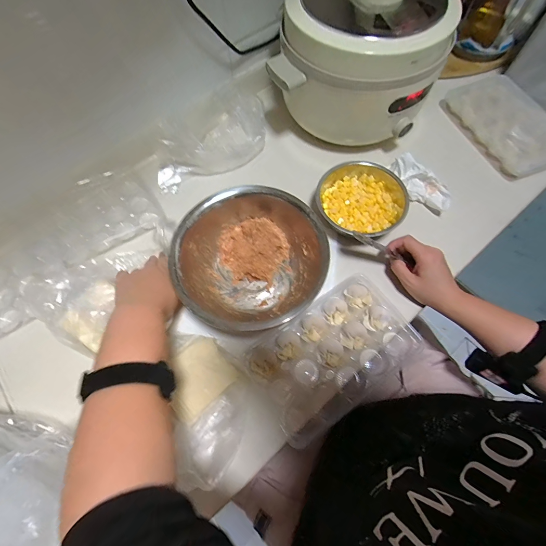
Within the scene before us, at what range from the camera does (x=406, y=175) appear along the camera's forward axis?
0.51 meters

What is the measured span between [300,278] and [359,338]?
0.402 feet

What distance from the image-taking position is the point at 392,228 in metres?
0.45

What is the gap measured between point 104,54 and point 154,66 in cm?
7.0

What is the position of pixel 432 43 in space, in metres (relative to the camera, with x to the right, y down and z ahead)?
(0.216, -0.310, 0.401)

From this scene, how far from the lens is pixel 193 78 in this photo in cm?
51.9

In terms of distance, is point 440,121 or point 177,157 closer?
point 177,157

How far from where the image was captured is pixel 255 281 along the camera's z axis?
18.67 inches

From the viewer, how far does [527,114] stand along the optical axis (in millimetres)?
538

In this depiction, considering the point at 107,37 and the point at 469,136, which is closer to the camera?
the point at 107,37

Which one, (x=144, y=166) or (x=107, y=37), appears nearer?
(x=107, y=37)

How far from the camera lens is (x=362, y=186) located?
511mm

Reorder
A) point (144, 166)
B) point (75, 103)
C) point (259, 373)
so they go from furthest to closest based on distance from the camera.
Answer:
point (144, 166), point (75, 103), point (259, 373)

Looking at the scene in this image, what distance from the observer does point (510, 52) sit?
587mm

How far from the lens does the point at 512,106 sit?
54.1cm

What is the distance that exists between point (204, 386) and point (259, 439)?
9.9 cm

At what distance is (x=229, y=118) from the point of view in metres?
0.60

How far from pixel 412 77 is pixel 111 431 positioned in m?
0.56

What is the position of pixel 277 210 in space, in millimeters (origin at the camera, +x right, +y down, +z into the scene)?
(8, -100, 475)

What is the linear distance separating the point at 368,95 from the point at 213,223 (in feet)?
1.00

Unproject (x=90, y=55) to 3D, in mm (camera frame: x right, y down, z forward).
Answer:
(-271, -324, 442)

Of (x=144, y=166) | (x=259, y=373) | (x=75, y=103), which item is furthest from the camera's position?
(x=144, y=166)

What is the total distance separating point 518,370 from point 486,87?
21.17 inches
